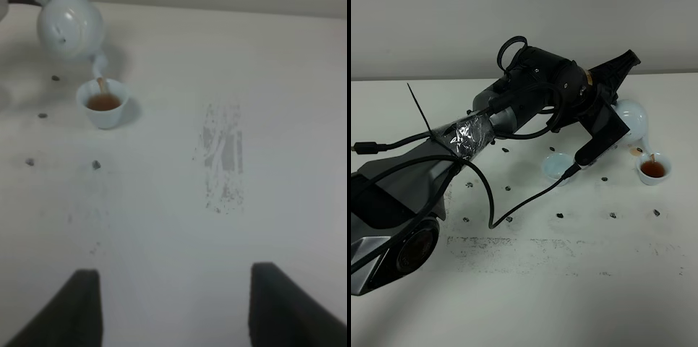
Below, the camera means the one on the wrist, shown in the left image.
The range from the camera to the small flared teacup seen at x=103, y=103 is 50.5 cm.
In terms of distance to the camera, between the point at x=168, y=31 and the point at x=339, y=194 the larger belongs to the point at x=168, y=31.
Looking through the camera, the point at x=69, y=264 is about 39.7 cm away.
The 3D distance between the point at x=321, y=290 and the small flared teacup seen at x=103, y=103 comes to 30.0 cm.
The distance from the camera to the point at x=266, y=241 is 42.9 cm.
The scene depth at the point at x=240, y=114 is 54.8 cm.
Taking depth into account, the point at x=339, y=194 and the point at x=240, y=114 are 15.1 cm apart.
